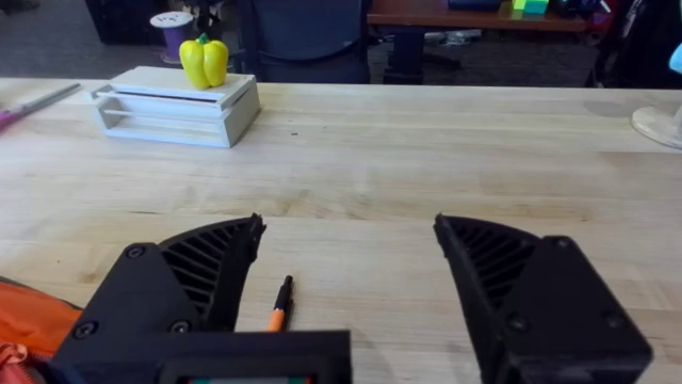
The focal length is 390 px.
Prompt: Find a pen. Give the pixel, then the depth in centimeters.
Response: (279, 304), 31.9 cm

Prompt: If you measured from the camera, would the spot at pixel (380, 260) or the bag be closer?
Response: the bag

